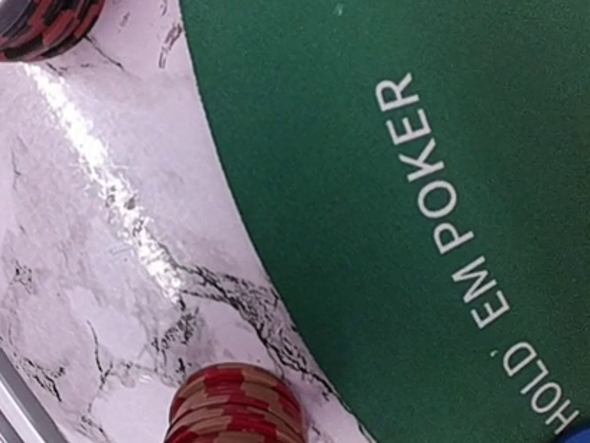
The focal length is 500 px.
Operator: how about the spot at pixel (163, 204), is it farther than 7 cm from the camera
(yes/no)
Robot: yes
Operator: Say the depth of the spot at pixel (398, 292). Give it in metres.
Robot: 0.129 m
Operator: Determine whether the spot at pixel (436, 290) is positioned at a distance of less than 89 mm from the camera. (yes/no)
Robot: no
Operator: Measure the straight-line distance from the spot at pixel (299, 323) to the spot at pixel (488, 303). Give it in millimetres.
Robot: 53 mm
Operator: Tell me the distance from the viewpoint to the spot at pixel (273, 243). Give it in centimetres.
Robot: 12.8 cm
